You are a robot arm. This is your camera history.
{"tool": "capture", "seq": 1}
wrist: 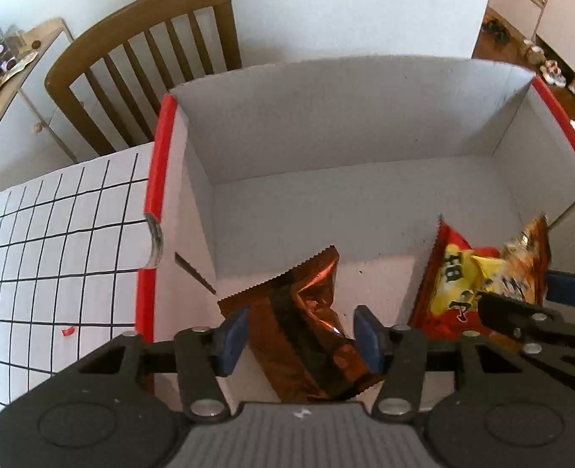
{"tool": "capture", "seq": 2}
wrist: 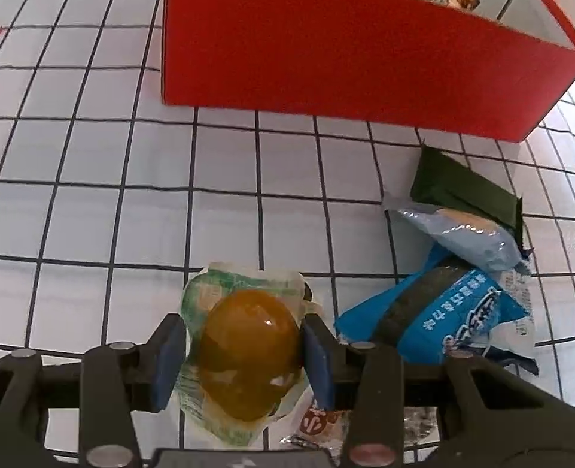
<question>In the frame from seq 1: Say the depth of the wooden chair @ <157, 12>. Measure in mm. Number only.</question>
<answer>533</answer>
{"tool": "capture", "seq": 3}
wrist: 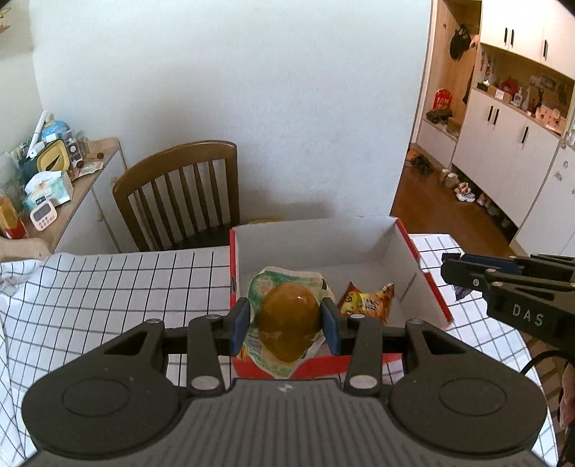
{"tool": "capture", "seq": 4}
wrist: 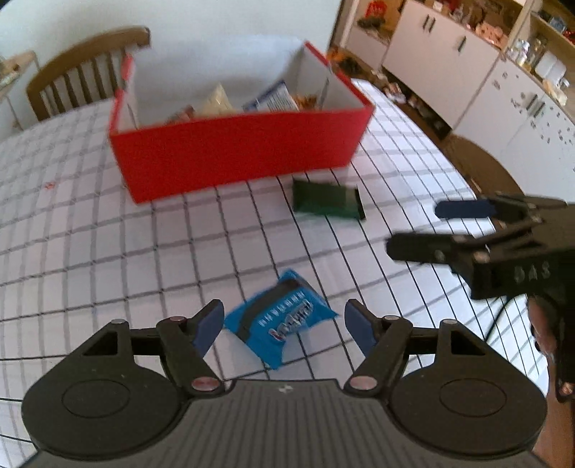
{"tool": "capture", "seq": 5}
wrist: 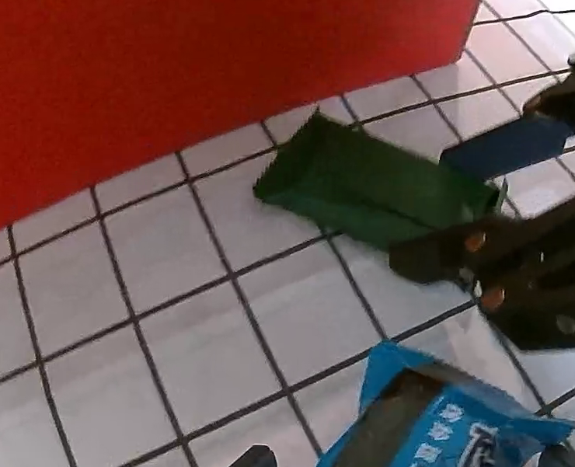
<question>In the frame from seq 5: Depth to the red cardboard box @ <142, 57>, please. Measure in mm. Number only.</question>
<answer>186</answer>
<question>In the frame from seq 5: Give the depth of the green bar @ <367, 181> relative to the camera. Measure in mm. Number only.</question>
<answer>218</answer>
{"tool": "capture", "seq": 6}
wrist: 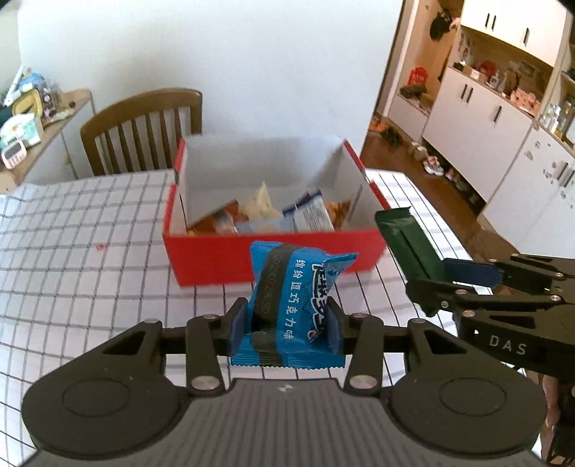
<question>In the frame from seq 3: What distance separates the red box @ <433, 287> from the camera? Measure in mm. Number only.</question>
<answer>333</answer>
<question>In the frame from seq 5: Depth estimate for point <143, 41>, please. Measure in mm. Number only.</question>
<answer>181</answer>
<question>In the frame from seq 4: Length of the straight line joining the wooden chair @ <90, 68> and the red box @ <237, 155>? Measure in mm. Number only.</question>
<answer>818</answer>
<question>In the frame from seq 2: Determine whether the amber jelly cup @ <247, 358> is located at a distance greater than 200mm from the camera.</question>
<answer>no</answer>
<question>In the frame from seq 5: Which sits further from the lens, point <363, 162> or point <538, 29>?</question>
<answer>point <538, 29></answer>
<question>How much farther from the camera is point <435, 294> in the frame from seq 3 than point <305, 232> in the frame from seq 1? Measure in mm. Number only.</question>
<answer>77</answer>
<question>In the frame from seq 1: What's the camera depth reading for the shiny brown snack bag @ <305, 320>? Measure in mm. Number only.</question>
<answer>171</answer>
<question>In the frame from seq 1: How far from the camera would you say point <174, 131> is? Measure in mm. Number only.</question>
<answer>180</answer>
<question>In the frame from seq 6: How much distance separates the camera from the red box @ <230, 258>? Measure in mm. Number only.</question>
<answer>302</answer>
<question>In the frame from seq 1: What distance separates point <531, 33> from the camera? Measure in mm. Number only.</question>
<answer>1444</answer>
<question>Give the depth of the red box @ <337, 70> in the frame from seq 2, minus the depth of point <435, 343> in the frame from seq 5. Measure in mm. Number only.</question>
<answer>52</answer>
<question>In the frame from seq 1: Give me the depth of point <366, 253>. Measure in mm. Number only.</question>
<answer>237</answer>
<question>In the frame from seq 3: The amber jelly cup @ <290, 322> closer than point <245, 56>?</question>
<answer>yes</answer>
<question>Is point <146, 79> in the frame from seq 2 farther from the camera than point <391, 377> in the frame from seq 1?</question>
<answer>yes</answer>
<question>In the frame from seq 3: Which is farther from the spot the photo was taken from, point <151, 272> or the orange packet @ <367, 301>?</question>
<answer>point <151, 272></answer>
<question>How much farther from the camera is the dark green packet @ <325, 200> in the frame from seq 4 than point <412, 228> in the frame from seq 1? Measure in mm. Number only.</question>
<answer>69</answer>
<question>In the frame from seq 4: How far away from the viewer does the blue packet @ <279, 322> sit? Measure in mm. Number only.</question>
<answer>203</answer>
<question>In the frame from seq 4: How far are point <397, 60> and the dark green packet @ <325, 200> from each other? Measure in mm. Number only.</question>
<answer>2441</answer>
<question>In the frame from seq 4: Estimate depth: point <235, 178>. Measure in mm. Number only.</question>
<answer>304</answer>
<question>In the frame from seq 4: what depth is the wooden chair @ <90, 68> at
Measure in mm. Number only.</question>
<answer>572</answer>
